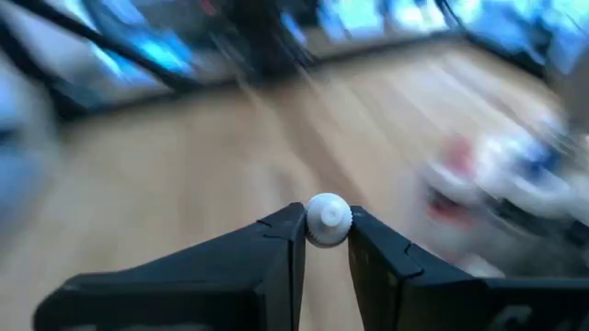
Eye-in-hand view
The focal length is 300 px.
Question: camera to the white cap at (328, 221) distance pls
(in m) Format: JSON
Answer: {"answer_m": 0.091}

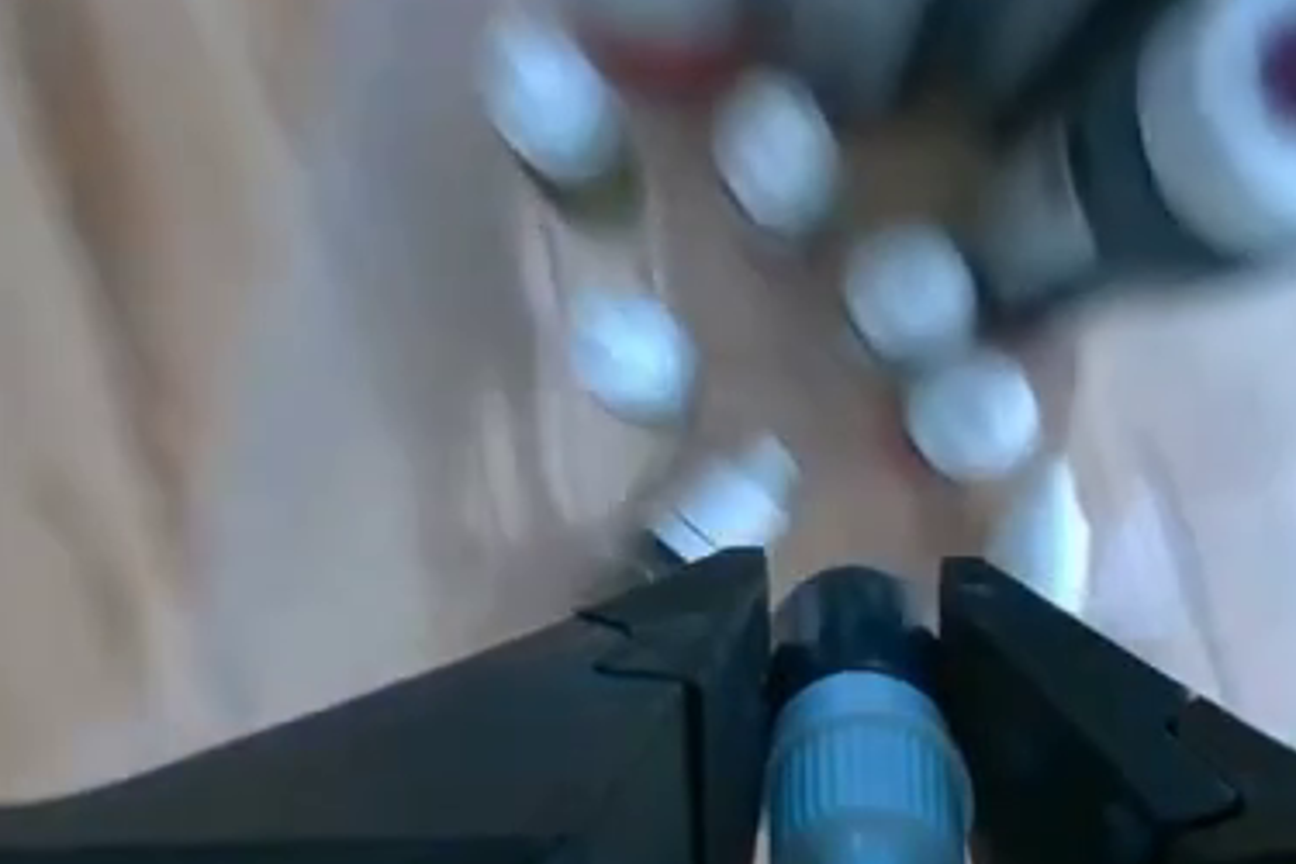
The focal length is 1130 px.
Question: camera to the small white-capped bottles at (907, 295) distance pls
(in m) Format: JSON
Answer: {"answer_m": 0.165}

